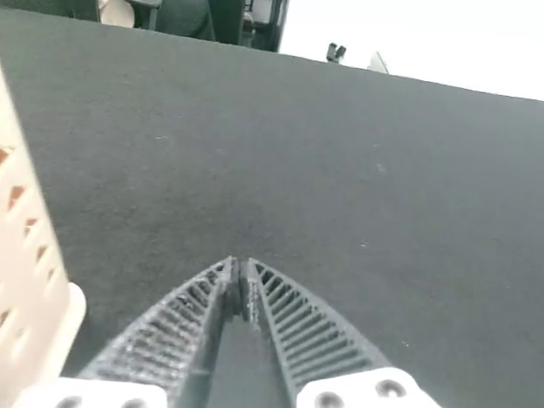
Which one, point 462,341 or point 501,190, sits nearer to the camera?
point 462,341

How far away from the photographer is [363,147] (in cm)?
35.5

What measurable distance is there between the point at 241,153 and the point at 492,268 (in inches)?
7.97

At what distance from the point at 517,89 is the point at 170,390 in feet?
4.398

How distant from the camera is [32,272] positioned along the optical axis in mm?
148

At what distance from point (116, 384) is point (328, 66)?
0.421 metres

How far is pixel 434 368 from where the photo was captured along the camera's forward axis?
224 millimetres

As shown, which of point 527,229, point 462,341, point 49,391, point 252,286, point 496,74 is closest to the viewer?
point 49,391

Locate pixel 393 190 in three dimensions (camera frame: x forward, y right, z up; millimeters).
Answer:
(322, 98, 11)

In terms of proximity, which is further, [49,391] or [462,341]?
[462,341]

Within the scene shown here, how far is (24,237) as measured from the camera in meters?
0.138

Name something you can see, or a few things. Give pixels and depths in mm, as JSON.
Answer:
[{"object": "basket", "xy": [20, 283], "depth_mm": 141}]

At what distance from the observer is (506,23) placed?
1.069m

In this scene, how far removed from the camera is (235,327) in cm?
21.3

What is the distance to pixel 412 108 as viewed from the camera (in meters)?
0.417

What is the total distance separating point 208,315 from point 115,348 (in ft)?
0.077

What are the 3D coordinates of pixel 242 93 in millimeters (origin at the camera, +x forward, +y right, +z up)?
(377, -28, 105)

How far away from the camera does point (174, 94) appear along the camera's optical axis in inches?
13.98
